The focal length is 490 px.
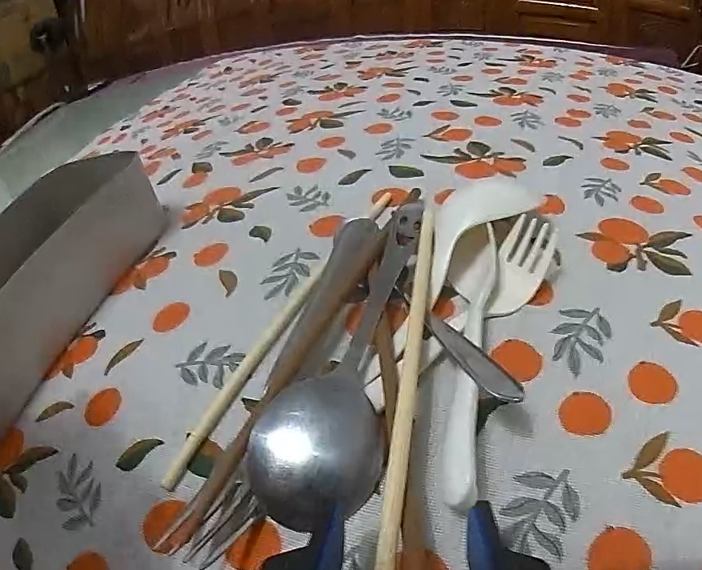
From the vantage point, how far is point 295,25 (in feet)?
4.34

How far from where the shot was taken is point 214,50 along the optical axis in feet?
4.85

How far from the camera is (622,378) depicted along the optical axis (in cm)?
16.1

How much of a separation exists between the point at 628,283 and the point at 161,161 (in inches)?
14.85

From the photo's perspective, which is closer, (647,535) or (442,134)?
(647,535)

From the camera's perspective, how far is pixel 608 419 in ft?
0.49

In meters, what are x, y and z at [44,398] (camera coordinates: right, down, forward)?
(-0.159, 0.048, 0.214)

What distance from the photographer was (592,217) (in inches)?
9.48

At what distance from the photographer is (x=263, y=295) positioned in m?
0.23

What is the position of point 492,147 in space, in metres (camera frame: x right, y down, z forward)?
(0.092, -0.096, 0.317)

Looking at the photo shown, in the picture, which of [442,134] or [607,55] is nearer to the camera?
[442,134]

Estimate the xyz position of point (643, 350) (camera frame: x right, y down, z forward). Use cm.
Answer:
(11.4, 2.1, 16.9)

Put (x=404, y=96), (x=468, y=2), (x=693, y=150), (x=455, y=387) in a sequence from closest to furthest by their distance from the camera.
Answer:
(x=455, y=387)
(x=693, y=150)
(x=404, y=96)
(x=468, y=2)

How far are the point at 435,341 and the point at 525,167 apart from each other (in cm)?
16.2

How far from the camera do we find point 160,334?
22.9 centimetres

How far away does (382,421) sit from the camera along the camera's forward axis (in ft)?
0.52

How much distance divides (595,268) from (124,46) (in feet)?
6.55

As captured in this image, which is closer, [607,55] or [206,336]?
[206,336]

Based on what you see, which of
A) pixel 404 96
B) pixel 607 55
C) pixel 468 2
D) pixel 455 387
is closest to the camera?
pixel 455 387

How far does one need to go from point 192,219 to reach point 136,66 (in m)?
1.74

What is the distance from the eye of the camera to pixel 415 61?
0.52 meters

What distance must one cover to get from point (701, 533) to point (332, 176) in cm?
27.8

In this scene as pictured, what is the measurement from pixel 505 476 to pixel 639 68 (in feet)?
1.78
